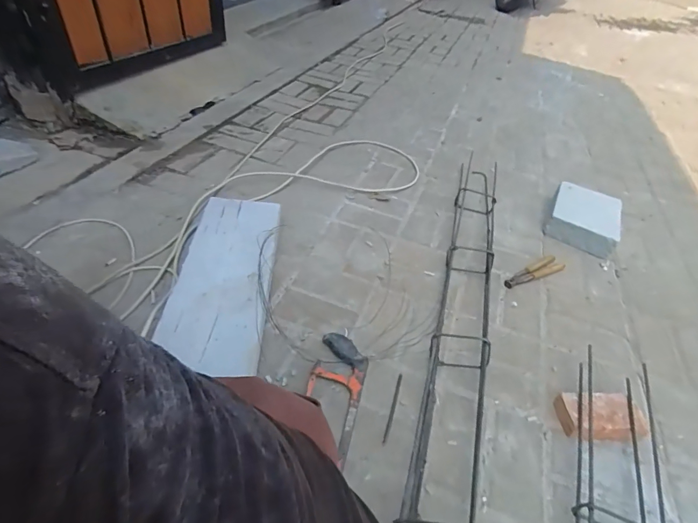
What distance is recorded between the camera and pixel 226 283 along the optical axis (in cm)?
86.1

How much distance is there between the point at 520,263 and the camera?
3.766 ft

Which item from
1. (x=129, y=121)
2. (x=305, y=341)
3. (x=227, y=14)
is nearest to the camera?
(x=305, y=341)

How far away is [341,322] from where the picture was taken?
3.018 feet

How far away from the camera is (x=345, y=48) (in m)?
2.502

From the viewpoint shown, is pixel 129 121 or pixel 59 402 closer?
pixel 59 402

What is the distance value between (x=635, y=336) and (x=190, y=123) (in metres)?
1.607

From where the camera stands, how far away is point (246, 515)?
16.5 cm

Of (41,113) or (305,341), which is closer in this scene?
(305,341)

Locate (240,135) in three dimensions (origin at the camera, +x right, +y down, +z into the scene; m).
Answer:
(-0.420, -0.491, 1.529)

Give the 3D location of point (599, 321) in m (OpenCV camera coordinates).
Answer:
(0.639, 0.153, 1.006)

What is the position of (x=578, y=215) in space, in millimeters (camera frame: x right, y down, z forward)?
(709, -143, 1215)

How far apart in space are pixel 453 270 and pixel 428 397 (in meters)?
0.402

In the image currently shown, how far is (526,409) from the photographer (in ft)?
2.662

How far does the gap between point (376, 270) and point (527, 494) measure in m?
0.587

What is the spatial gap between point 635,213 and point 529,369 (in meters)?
0.894

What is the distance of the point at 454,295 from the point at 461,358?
0.206m

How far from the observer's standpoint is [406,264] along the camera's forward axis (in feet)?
3.602

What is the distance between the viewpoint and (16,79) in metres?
1.299

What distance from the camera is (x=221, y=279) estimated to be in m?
0.871

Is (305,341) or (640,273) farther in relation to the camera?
(640,273)

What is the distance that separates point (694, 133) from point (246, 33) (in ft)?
7.864

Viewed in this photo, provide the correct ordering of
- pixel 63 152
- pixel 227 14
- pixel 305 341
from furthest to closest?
pixel 227 14
pixel 63 152
pixel 305 341
